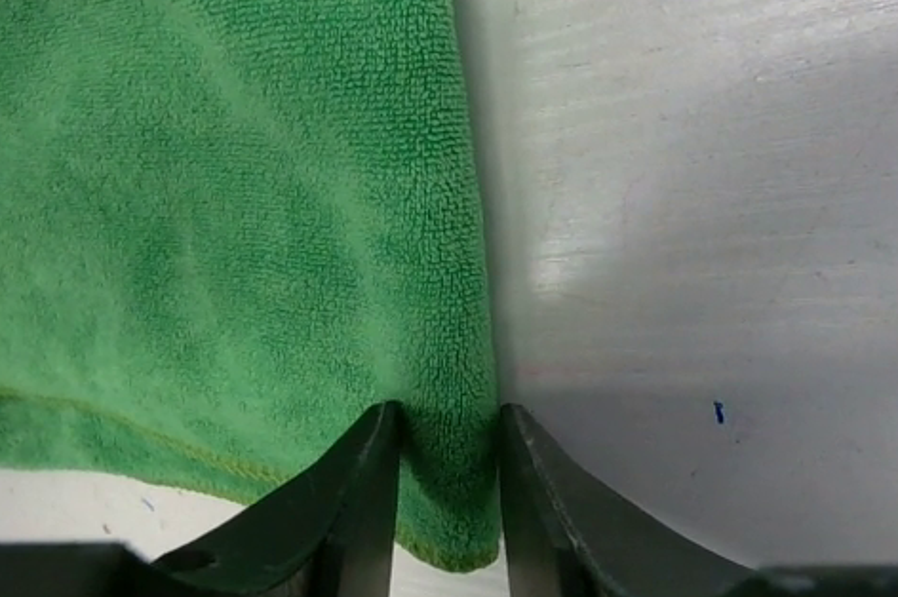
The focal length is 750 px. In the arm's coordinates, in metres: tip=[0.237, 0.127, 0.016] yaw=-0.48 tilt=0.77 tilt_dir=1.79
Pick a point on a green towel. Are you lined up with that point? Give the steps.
Green towel: pixel (158, 211)
Going straight down, the gripper lands at: (447, 423)
Error right in the image: about -0.072 m
Error up in the image: about 0.037 m
Image right, in the arm's axes = (cos(yaw), sin(yaw)) = (cos(-0.48), sin(-0.48)) = (0.887, -0.462)
Image up, in the arm's axes = (-sin(yaw), cos(yaw)) = (0.462, 0.887)
Move = error right * image right + error up * image up = -0.072 * (0.887, -0.462) + 0.037 * (0.462, 0.887) = (-0.047, 0.066) m
New position = tip + move = (0.237, 0.127) + (-0.047, 0.066) = (0.190, 0.193) m
Length of the move = sqrt((-0.047)^2 + 0.066^2) = 0.081 m
Lined up (within 0.02 m)? 0.081 >= 0.02, so no
